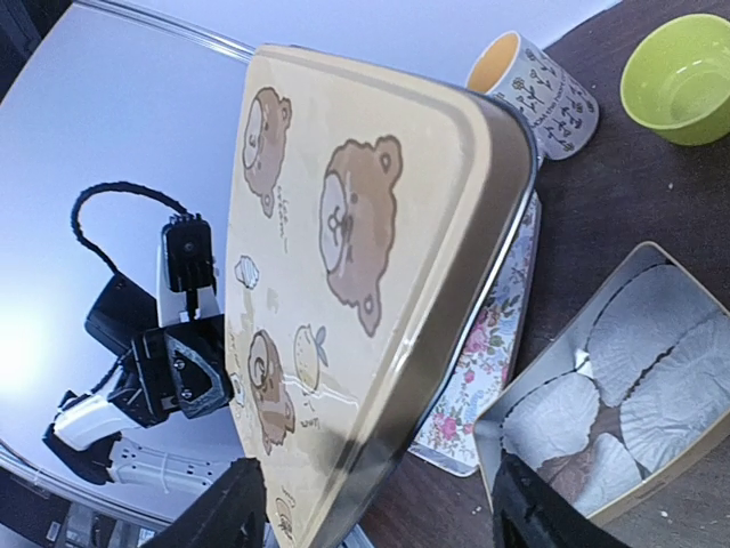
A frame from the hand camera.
the point at (210, 268)/the lid seen at (342, 251) closer to camera	lid seen at (342, 251)
the point at (251, 437)/the point at (591, 383) farther from lens	point at (591, 383)
less depth (the point at (278, 41) vs the point at (690, 247))	point at (690, 247)
the point at (553, 419) camera distance (cm)	25.4
the point at (457, 525) distance to camera (cm)	29.6
